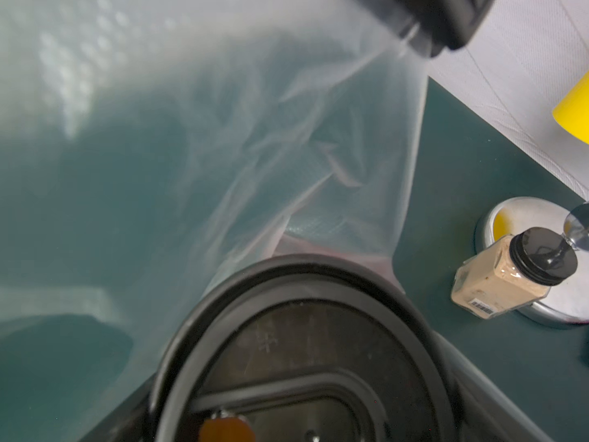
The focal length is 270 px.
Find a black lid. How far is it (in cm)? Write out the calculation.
Pixel: (542, 253)
Endpoints: (521, 272), (564, 239)
Span in pixels = √((564 - 521)² + (272 - 239)²) = 54 px
True span ≈ 4.3 cm
Distance from the camera = focal length × true span / span in pixels = 270 × 4.3 / 54 = 21.5 cm
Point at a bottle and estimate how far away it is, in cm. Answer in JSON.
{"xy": [507, 277], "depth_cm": 23.6}
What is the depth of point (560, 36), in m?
0.34
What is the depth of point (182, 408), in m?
0.07
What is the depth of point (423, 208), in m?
0.36
